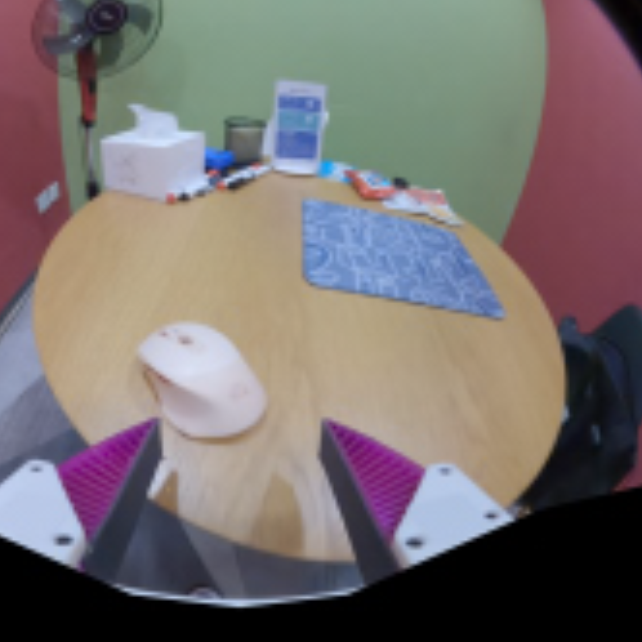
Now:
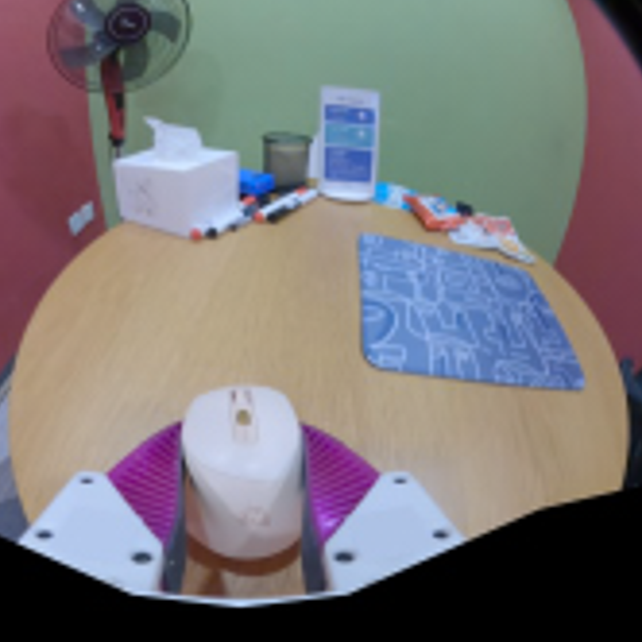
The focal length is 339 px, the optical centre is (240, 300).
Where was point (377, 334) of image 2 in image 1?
[315, 265]
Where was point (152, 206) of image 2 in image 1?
[134, 176]
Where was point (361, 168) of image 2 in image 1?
[308, 147]
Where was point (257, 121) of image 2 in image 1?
[219, 107]
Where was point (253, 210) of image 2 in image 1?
[216, 180]
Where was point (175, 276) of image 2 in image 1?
[158, 228]
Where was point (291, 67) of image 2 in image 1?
[252, 57]
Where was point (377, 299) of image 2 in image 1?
[315, 243]
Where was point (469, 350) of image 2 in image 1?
[390, 279]
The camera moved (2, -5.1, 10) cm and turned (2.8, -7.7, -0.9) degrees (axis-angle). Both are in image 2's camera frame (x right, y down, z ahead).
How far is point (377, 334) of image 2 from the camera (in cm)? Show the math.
In image 1: (315, 265)
Lens distortion: too large to triangulate
Depth ≈ 28.7 cm
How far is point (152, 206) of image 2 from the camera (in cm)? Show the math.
In image 1: (134, 176)
Lens distortion: too large to triangulate
Depth ≈ 44.2 cm
